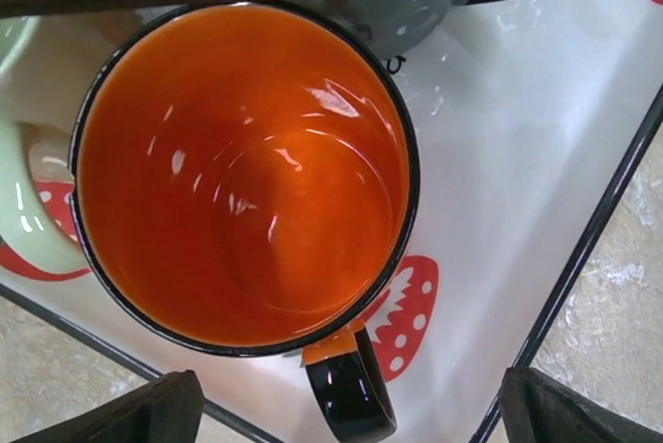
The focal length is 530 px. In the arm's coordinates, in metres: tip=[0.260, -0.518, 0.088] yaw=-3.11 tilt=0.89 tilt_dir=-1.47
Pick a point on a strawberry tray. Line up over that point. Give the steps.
Strawberry tray: pixel (539, 81)
Going straight down, the gripper lands at: (352, 381)
Offset right in the image ≈ 0.066 m
Offset up in the image ≈ 0.113 m
Image right, in the arm's axes = (cos(yaw), sin(yaw)) = (cos(-3.11), sin(-3.11)) = (-1.000, -0.032)
Image up, in the arm's axes = (-sin(yaw), cos(yaw)) = (0.032, -1.000)
Move = offset right × image right + offset up × image up = 0.066 × (-1.000, -0.032) + 0.113 × (0.032, -1.000) = (-0.062, -0.115) m
New position = tip + move = (0.260, -0.518) + (-0.062, -0.115) = (0.198, -0.633) m
Length of the move = √((-0.062)² + (-0.115)²) = 0.131 m
Already lined up (within 0.02 m)? 0.131 ≥ 0.02, so no
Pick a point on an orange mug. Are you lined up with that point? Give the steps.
Orange mug: pixel (244, 161)
Going straight down, the gripper lands at: (352, 381)
Offset right in the image ≈ -0.045 m
Offset up in the image ≈ 0.073 m
Image right, in the arm's axes = (cos(yaw), sin(yaw)) = (cos(-3.11), sin(-3.11)) = (-1.000, -0.032)
Image up, in the arm's axes = (-sin(yaw), cos(yaw)) = (0.032, -1.000)
Move = offset right × image right + offset up × image up = -0.045 × (-1.000, -0.032) + 0.073 × (0.032, -1.000) = (0.047, -0.072) m
New position = tip + move = (0.260, -0.518) + (0.047, -0.072) = (0.307, -0.590) m
Length of the move = √(0.047² + (-0.072)²) = 0.086 m
Lined up (within 0.02 m)? 0.086 ≥ 0.02, so no
